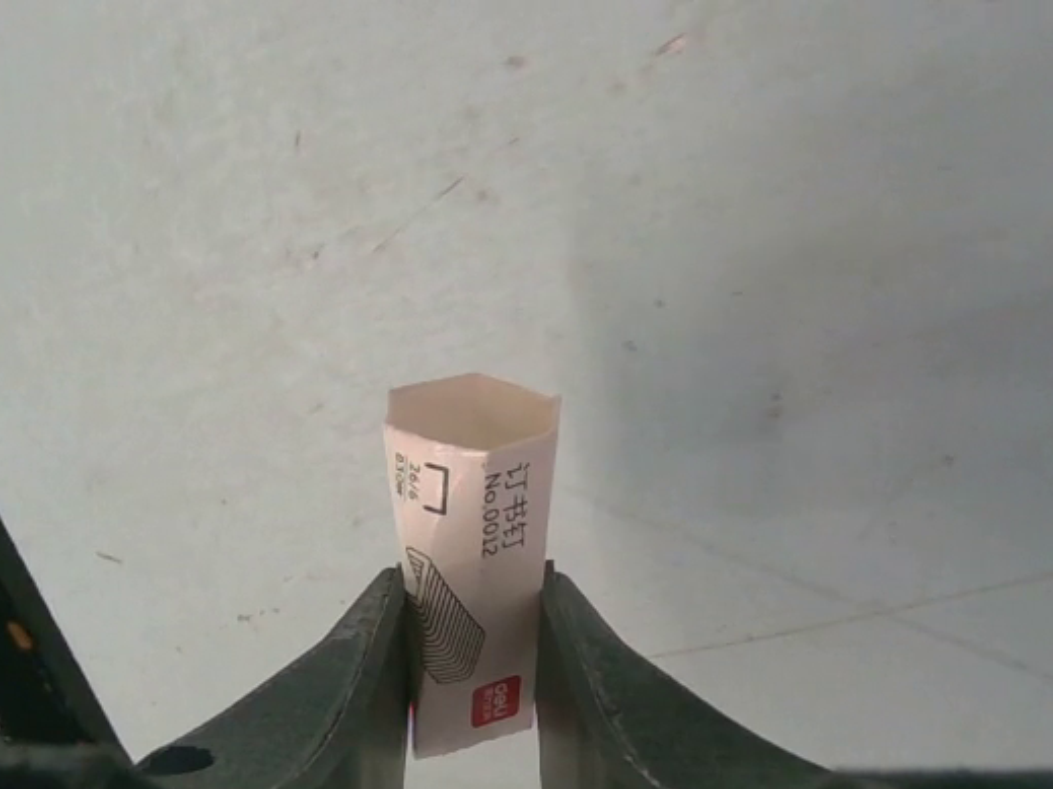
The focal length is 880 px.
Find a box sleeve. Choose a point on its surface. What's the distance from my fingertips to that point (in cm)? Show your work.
Where the fingertips would meet: pixel (472, 586), depth ≈ 14.9 cm
Box sleeve: pixel (475, 510), depth ≈ 12.0 cm
Ahead = object depth − fingertip depth = 12.0 − 14.9 = -2.9 cm
Right of the fingertips ≈ 0.1 cm
Down from the fingertips ≈ -1.4 cm
Distance = √(ahead² + right² + down²) = √((-2.9)² + 0.1² + (-1.4)²) = 3.2 cm
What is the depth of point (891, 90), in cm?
15.7
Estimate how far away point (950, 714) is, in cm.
20.6
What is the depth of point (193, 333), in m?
0.197
